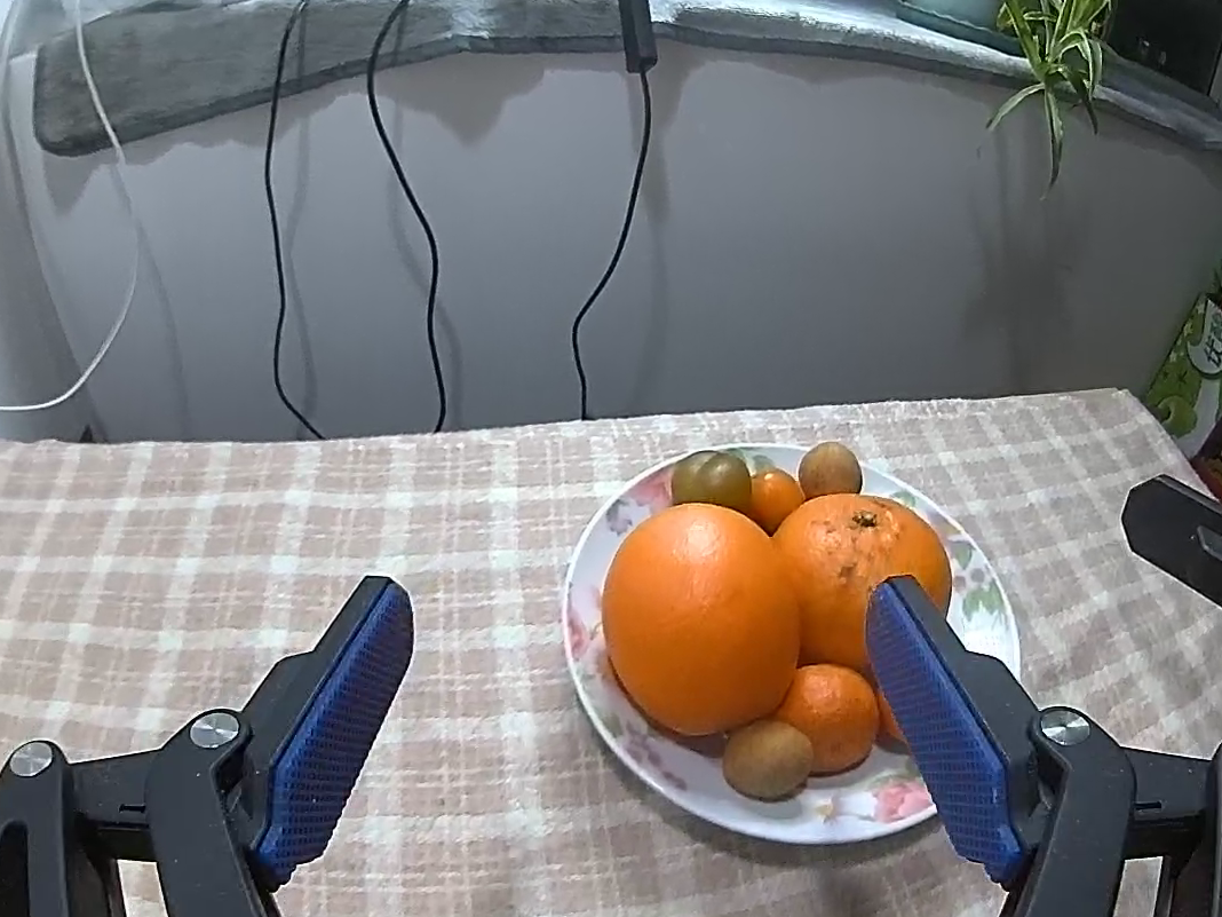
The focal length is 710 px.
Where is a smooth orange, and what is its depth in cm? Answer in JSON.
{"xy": [700, 615], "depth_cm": 19.9}
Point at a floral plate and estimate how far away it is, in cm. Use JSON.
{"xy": [872, 800], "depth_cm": 19.4}
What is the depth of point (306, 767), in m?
0.069
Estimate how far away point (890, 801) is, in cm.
19.2
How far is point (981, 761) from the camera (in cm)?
6.9
